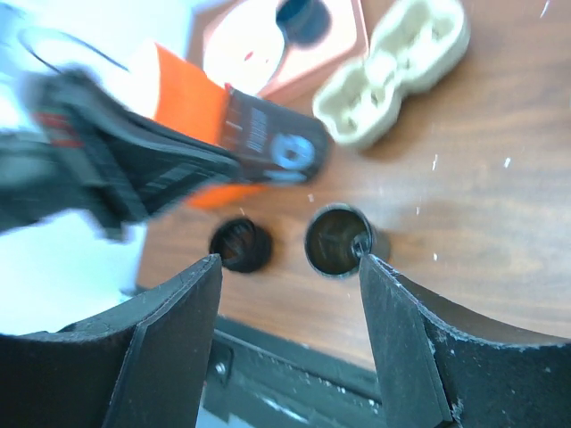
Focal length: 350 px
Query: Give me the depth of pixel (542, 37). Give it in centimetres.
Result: It's roughly 42 cm from the lens.
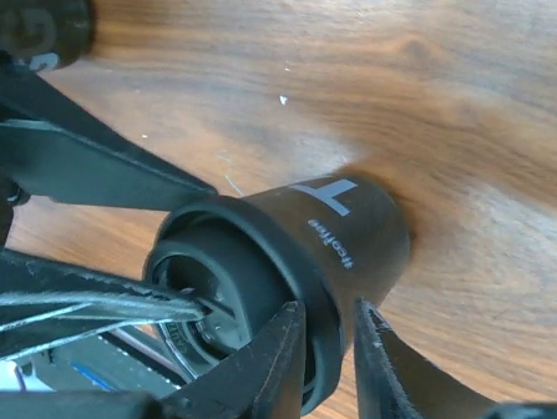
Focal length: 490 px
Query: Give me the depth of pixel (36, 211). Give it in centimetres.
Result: It's roughly 46 cm from the lens.
